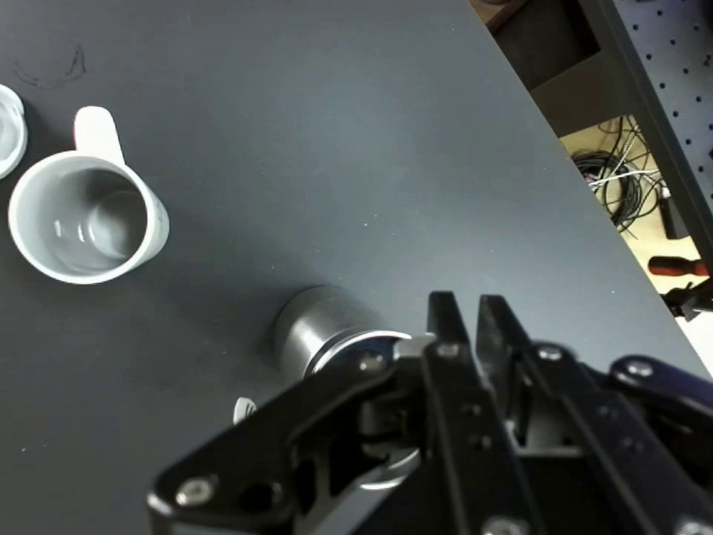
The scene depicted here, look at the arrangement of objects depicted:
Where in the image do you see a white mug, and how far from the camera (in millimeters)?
(88, 220), 459 millimeters

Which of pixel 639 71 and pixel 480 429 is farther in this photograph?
pixel 639 71

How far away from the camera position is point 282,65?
1.628 ft

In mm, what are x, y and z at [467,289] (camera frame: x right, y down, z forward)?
(111, 22, 539)

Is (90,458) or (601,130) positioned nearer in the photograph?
(90,458)

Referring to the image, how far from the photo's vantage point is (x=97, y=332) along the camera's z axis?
477 millimetres

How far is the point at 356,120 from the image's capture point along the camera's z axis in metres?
0.511

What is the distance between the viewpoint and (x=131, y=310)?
0.481 metres

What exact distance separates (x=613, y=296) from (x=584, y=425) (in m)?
0.529

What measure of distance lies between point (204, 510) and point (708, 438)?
0.310ft

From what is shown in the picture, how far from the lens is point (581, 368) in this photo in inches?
4.80

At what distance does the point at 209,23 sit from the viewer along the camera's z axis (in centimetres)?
48.3

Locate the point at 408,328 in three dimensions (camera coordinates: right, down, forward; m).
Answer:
(0.051, 0.059, 0.529)

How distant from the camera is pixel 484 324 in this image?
16.4 centimetres

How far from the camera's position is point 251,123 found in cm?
49.3

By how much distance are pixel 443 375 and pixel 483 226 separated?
441 mm

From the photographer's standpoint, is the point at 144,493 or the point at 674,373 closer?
the point at 674,373

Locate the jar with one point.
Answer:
(321,328)
